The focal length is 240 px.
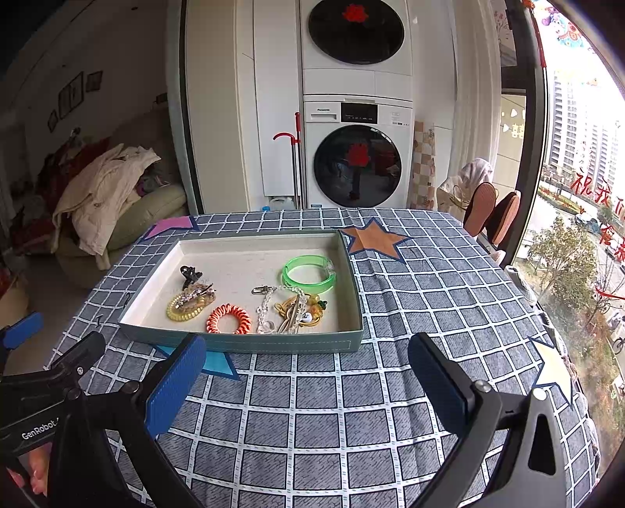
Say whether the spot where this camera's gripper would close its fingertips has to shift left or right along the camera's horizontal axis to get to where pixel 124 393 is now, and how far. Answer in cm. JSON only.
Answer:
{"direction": "left", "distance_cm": 5.6}

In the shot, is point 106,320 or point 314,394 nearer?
point 314,394

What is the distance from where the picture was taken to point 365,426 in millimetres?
169

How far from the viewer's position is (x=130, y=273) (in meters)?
0.370

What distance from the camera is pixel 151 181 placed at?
101.4 cm

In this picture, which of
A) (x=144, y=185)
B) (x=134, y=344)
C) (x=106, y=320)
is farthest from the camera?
(x=144, y=185)

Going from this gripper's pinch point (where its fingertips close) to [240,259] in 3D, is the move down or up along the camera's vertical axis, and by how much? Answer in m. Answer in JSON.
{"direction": "up", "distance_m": 0.049}

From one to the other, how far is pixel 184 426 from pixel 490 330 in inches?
14.29

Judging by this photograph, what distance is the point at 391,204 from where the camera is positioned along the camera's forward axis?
4.357ft

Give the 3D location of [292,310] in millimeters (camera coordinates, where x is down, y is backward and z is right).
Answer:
(50, -279, -16)

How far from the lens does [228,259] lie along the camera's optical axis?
383 millimetres

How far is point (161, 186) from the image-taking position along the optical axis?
106.1 centimetres

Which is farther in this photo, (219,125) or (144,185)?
(144,185)

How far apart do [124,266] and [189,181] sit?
0.852m

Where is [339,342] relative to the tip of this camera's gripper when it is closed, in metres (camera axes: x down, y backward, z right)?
(0.038, -0.097, 0.031)

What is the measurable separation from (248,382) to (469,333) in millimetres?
260

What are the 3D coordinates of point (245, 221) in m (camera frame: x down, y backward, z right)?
(-0.098, -0.506, -0.132)

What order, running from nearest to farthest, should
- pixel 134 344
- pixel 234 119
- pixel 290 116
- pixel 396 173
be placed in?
pixel 134 344
pixel 234 119
pixel 290 116
pixel 396 173

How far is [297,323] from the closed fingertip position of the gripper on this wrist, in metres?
0.137

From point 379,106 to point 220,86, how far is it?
0.789 meters

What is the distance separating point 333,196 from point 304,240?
1018mm

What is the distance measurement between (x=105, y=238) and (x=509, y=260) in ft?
6.351

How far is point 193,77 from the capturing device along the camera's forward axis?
0.753m

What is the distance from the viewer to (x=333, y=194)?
4.341ft

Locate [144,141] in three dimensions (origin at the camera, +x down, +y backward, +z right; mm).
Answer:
(-807, -1127, -1037)

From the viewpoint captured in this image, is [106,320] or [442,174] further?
[442,174]

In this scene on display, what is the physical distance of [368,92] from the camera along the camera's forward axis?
968 mm
